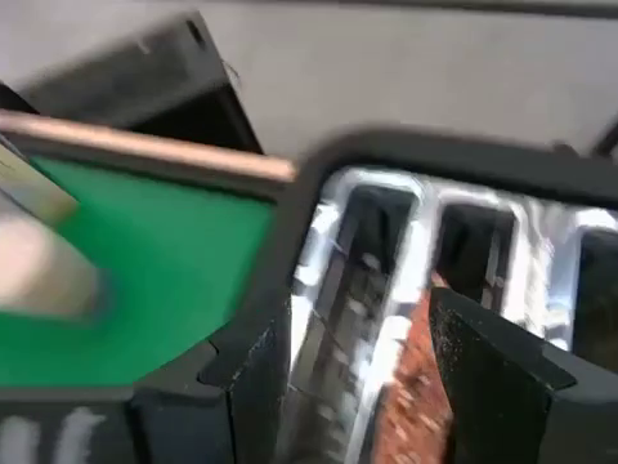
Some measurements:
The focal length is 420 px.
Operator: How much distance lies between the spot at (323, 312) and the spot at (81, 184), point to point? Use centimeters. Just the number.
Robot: 39.9
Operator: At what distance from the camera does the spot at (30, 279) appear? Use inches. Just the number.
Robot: 11.5
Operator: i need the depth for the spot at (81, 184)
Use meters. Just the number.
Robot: 0.473
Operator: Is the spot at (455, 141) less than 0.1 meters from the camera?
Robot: No
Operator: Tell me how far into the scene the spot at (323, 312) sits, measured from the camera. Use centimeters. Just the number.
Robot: 18.7
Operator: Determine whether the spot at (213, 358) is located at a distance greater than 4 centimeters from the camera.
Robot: Yes
